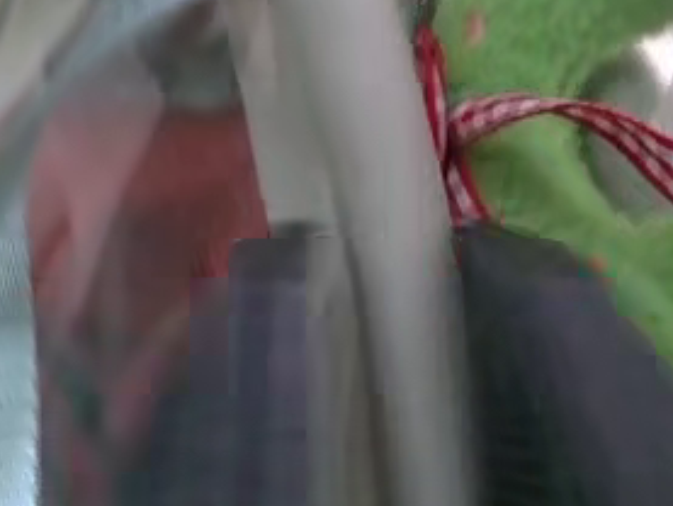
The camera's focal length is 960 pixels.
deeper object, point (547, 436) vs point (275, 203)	point (275, 203)
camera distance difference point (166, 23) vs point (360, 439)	0.04 m
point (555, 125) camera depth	0.11 m
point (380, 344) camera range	0.08 m
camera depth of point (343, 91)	0.10 m
